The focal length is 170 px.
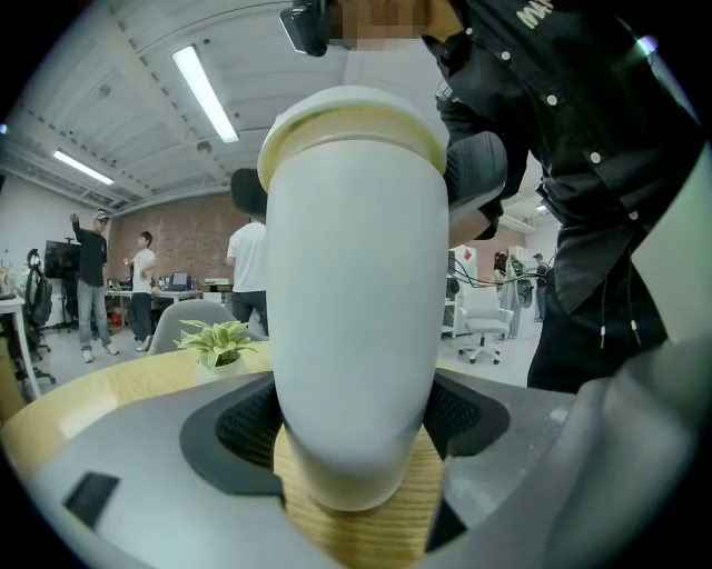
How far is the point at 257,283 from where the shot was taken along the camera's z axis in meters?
1.440

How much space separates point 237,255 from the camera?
136.7 cm

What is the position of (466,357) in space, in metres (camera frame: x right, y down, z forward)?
(1.485, 0.967, 1.911)

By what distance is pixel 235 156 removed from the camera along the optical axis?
78.46 inches

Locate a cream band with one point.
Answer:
[349,129]

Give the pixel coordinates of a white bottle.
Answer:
(349, 311)

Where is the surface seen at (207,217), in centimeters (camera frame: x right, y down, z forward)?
(-262.3, -120.8, 231.6)

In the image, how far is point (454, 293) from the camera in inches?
103.29

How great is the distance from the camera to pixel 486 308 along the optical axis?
190.2cm

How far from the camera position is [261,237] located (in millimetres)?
1451

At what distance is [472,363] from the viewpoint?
1.694 metres

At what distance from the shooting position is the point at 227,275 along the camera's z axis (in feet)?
7.937
